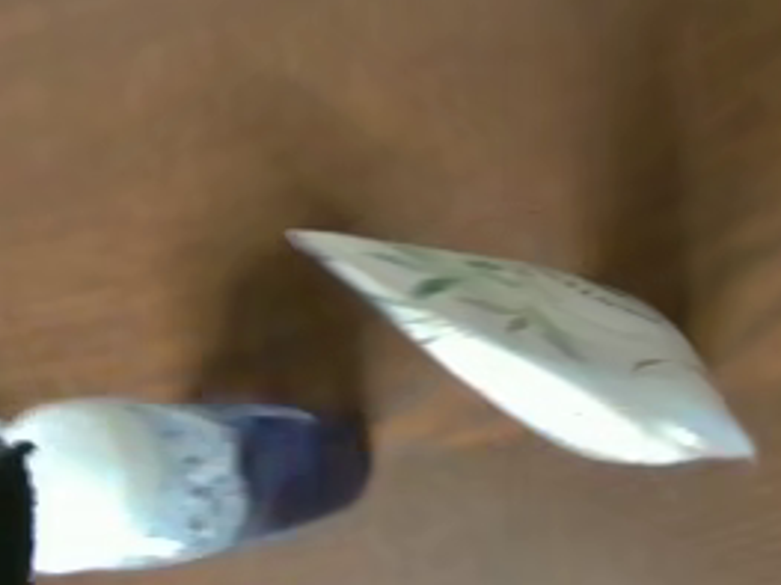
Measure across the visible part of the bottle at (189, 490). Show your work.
True size ≈ 4.0 cm
Endpoints: (185, 405), (193, 556)
Size in the image = sqrt((193 - 185)^2 + (556 - 405)^2) = 151 px
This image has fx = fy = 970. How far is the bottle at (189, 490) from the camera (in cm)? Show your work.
Depth = focal length * true size / size in the image = 970 * 4.0 / 151 = 25.7 cm
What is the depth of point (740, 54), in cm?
35.9
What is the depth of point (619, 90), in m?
0.367
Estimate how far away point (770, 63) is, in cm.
35.6
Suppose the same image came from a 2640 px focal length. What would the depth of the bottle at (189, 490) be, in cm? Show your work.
Depth = focal length * true size / size in the image = 2640 * 4.0 / 151 = 69.9 cm
